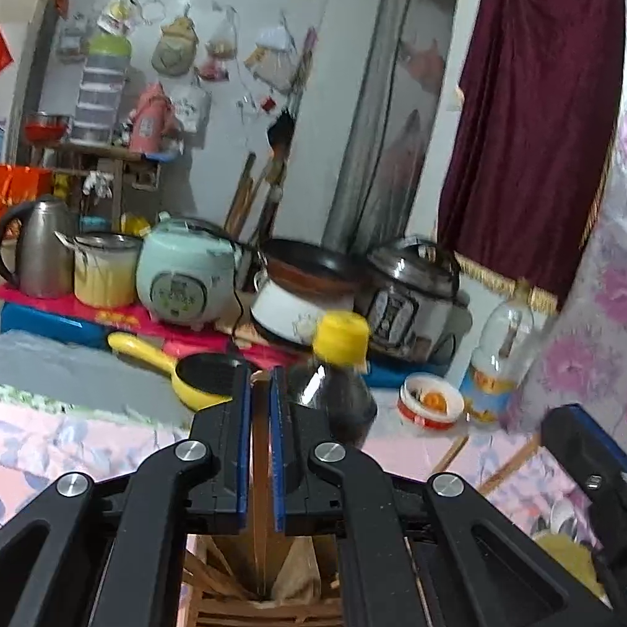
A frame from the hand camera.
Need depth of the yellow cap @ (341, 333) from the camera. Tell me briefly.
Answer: About 22.5 centimetres from the camera.
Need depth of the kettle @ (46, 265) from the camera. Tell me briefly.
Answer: About 76.3 centimetres from the camera.
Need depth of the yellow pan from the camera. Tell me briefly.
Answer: About 56.8 centimetres from the camera.
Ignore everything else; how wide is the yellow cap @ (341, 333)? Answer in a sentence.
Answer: I'd say 3.4 centimetres.
